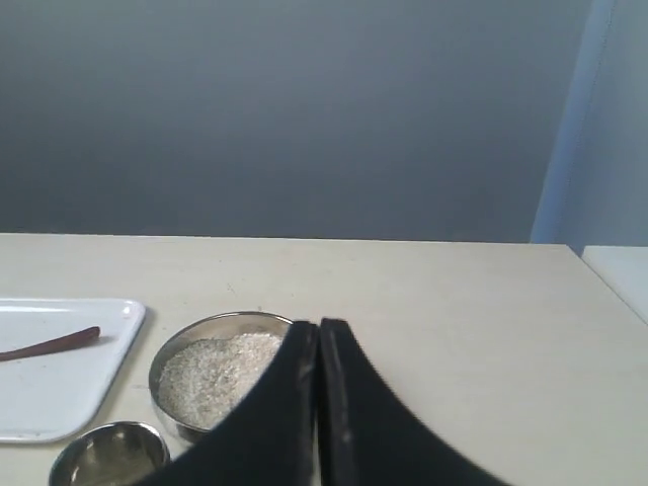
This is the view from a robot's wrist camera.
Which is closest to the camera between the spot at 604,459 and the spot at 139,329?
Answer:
The spot at 604,459
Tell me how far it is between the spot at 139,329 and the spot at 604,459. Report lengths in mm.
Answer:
Around 442 millimetres
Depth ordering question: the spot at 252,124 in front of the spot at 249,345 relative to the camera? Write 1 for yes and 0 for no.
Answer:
0
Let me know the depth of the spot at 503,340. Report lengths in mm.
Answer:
Around 528 millimetres
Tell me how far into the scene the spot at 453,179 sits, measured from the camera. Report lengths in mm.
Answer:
Around 1006 millimetres
